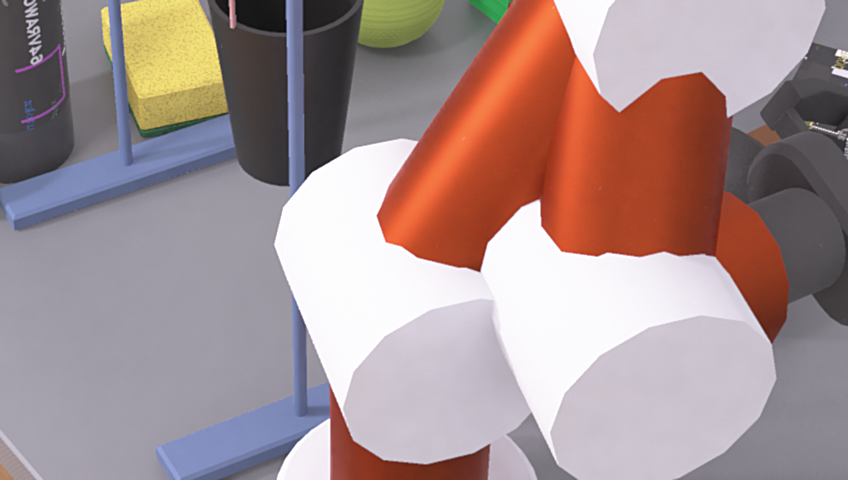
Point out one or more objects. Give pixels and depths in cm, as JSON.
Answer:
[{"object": "cup", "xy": [266, 80], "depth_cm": 120.8}]

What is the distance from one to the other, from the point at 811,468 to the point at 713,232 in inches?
11.51

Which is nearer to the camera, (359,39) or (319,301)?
(319,301)

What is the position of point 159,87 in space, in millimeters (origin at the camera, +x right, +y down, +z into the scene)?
(-163, -94, 1458)

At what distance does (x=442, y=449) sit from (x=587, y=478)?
0.100 m

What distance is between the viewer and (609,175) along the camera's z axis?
101.1 centimetres

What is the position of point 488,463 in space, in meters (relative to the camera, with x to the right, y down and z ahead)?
(0.033, 0.113, 1.199)

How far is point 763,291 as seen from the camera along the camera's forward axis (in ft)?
3.484

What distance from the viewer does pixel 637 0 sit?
3.170 ft

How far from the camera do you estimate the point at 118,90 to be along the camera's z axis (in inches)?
55.05

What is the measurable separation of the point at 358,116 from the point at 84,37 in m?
0.196

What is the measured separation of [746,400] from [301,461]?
28.9 cm

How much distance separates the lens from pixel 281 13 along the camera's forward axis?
1.266 metres

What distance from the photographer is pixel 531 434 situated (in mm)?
1302

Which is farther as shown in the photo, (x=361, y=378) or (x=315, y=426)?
(x=315, y=426)

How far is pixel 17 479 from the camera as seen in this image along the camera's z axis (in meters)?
1.301

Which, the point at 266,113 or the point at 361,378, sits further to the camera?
the point at 266,113

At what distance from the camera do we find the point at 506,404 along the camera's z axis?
111.0cm
